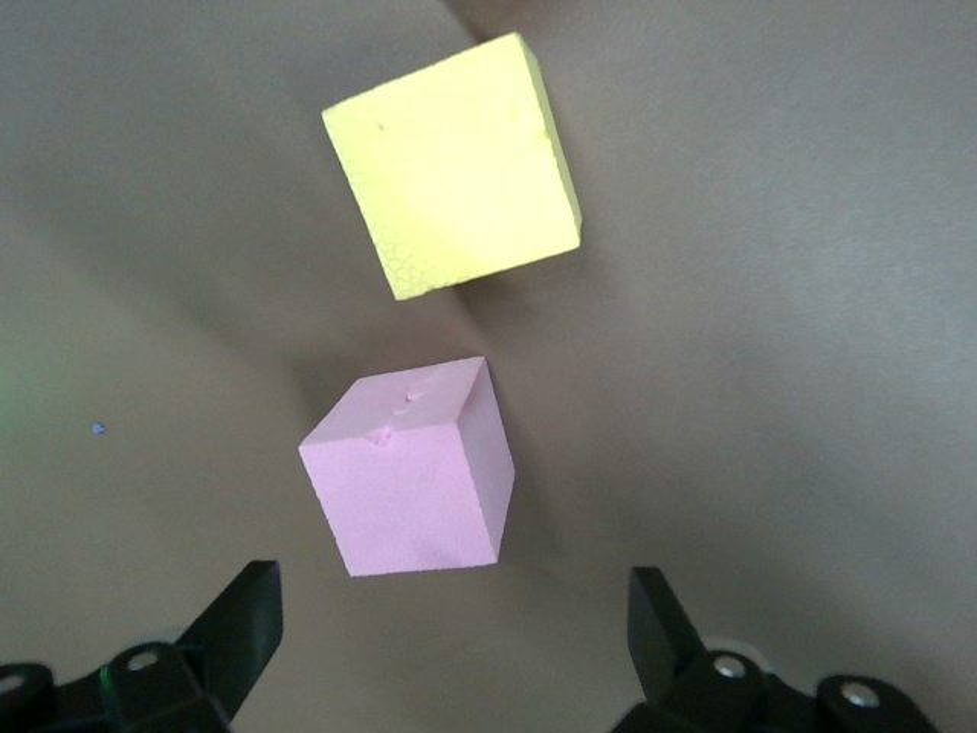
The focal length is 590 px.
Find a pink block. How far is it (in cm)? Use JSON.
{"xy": [408, 461], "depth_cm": 20.5}
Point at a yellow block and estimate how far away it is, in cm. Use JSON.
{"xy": [449, 151], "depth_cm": 16.4}
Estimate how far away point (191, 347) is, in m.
0.271
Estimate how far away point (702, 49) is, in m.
0.200
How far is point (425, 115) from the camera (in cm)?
16.2
